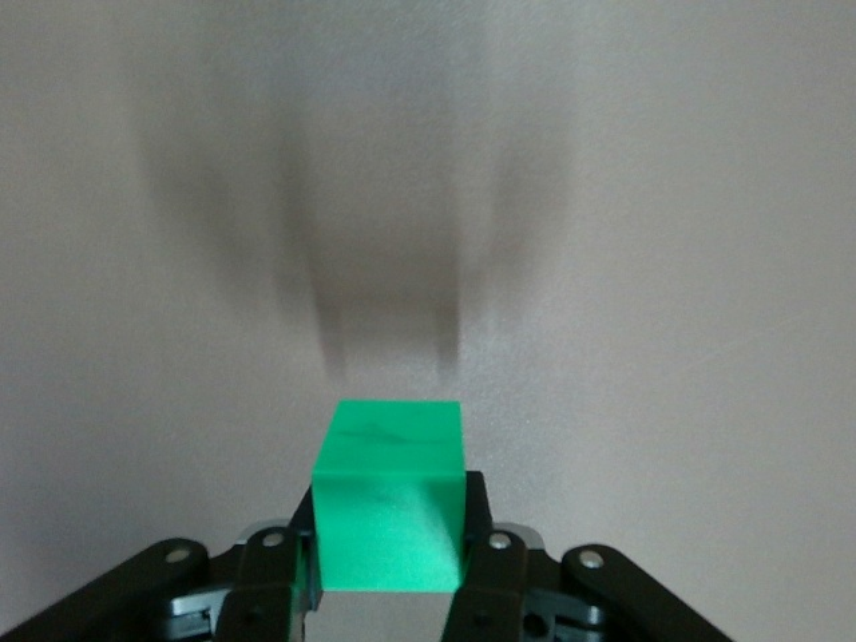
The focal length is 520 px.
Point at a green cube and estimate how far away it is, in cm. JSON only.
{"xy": [392, 502], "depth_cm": 11.4}
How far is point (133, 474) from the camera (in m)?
0.23
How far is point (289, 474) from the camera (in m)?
0.22
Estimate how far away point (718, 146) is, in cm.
16.9
